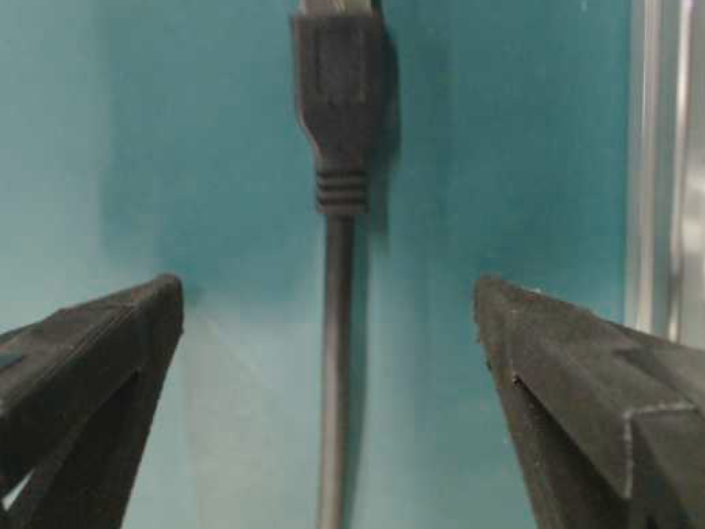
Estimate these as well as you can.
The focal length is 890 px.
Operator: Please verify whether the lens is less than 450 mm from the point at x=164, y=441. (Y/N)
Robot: Y
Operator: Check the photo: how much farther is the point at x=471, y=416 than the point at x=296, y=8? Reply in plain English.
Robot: Approximately 24 mm.
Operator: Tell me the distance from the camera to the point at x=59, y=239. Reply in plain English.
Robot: The camera is 170 mm from the point at x=59, y=239.
